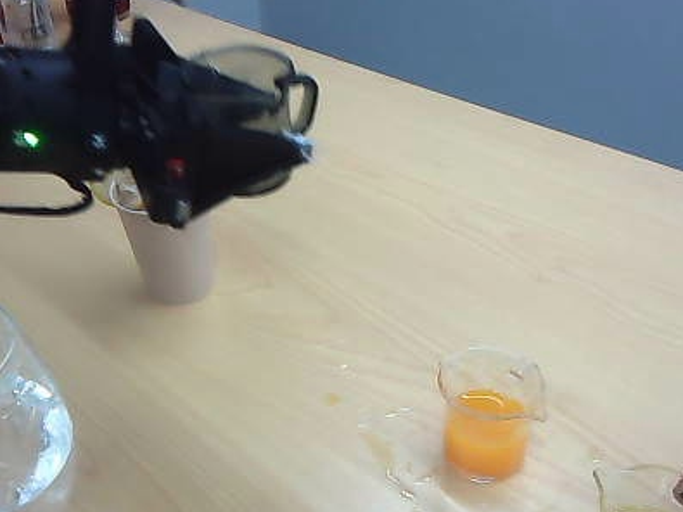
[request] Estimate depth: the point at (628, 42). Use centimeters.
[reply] I'd estimate 134.1 centimeters.
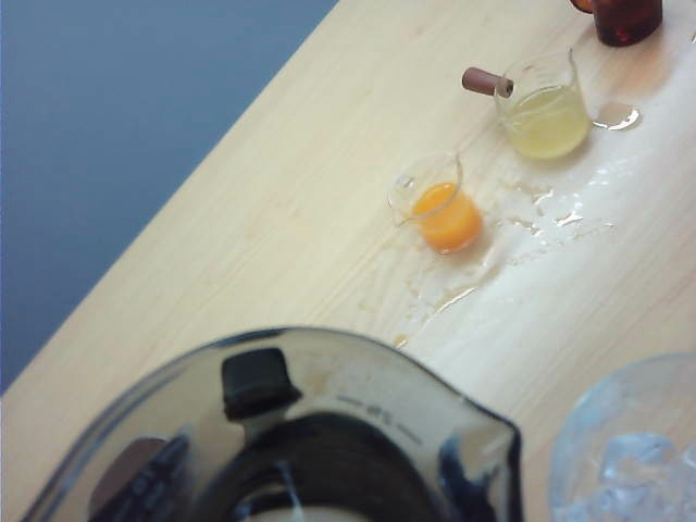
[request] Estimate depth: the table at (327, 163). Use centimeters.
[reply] I'd estimate 54.0 centimeters.
